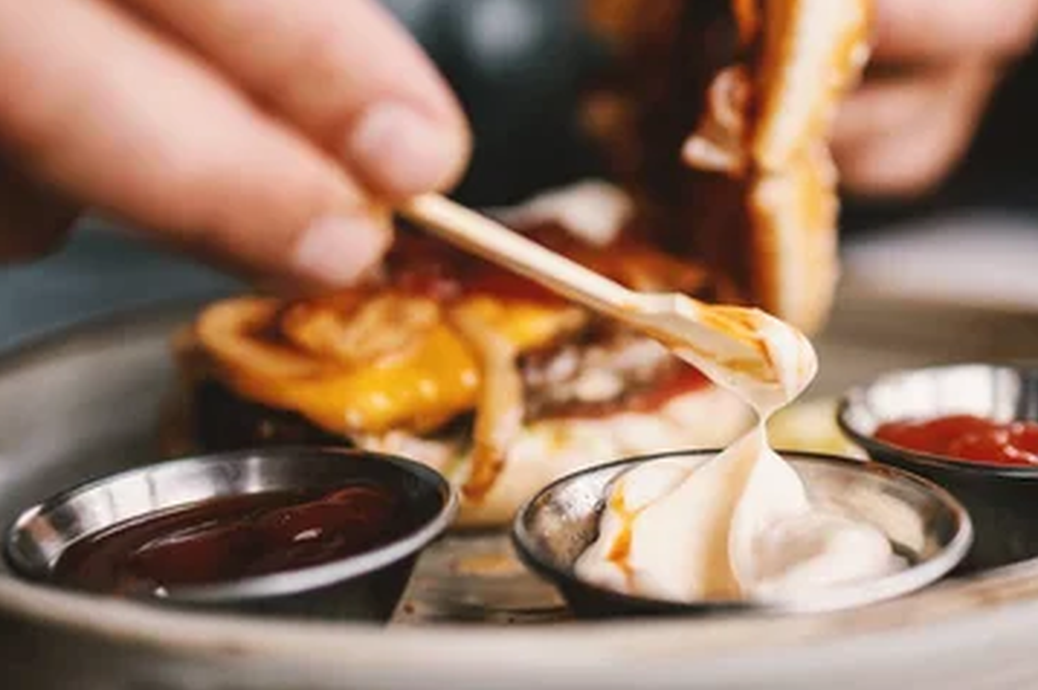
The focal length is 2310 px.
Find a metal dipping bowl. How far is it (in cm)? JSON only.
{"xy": [253, 476], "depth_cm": 35.8}
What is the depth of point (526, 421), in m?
0.406
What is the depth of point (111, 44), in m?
0.279
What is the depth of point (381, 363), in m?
0.394
